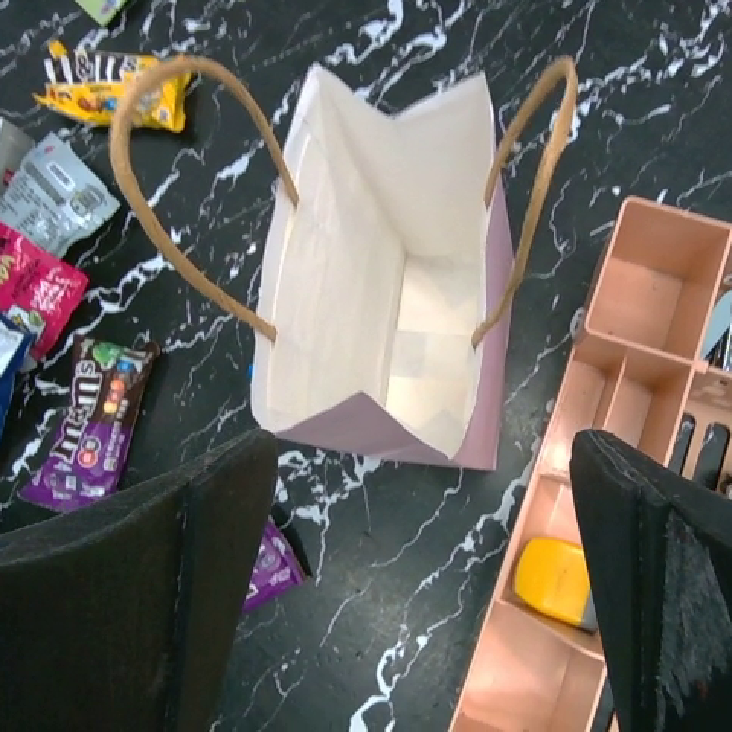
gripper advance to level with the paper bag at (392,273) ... 22.3 cm
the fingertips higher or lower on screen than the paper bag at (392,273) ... lower
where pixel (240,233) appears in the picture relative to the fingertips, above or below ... above
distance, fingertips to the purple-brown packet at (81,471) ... 36.0 cm
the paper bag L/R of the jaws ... left
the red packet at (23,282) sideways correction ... left: 30.6 cm
